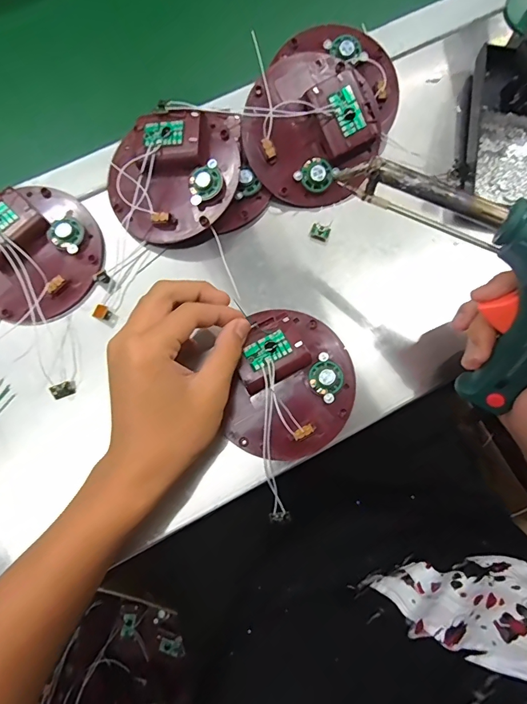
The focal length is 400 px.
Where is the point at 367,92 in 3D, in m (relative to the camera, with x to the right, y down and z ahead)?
(0.091, -0.227, 0.354)

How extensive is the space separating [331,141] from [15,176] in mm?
450

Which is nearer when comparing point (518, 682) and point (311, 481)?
point (518, 682)

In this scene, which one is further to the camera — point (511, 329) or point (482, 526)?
point (482, 526)

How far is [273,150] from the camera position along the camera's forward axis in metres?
0.350

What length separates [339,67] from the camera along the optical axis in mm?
351

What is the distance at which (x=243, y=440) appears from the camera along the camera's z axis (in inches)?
12.84

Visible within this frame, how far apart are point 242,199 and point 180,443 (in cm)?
22.4

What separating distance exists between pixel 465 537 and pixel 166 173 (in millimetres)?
442

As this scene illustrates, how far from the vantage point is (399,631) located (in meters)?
0.250

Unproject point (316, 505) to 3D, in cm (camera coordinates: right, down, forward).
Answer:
(5.3, 15.3, 40.4)

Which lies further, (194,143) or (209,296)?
(194,143)

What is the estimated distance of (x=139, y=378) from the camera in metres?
0.250

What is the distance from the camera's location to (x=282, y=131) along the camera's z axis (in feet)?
1.135

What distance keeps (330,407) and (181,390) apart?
0.132m

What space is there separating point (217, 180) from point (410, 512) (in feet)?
1.200

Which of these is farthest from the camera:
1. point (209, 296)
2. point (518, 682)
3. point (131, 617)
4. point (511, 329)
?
point (131, 617)

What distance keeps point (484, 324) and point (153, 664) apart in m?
0.821

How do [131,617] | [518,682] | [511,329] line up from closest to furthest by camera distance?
1. [518,682]
2. [511,329]
3. [131,617]

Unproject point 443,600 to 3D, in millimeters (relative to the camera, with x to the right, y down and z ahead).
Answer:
(115, 159, 259)

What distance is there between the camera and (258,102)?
352 millimetres

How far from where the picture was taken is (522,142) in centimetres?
37.5

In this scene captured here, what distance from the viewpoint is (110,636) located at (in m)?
0.725
